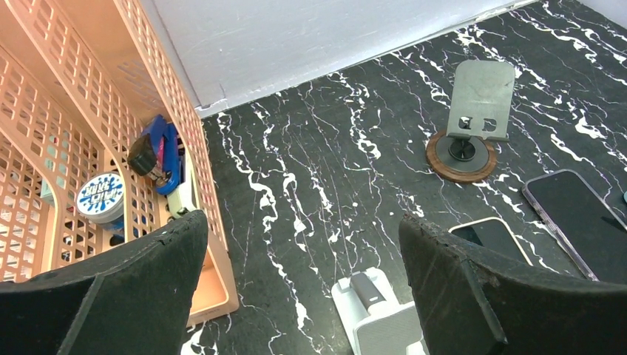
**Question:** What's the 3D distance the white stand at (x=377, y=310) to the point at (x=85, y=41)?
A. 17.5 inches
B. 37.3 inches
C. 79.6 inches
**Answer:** A

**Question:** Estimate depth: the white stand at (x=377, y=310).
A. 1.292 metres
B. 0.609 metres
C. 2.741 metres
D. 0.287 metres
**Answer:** D

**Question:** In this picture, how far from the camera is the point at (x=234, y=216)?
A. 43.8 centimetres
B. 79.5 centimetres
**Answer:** A

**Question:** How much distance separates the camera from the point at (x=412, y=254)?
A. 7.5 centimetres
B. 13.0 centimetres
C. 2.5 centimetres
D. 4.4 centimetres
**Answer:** B

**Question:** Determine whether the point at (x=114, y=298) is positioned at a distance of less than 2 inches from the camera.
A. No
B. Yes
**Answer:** A

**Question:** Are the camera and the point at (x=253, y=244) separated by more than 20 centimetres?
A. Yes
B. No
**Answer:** A

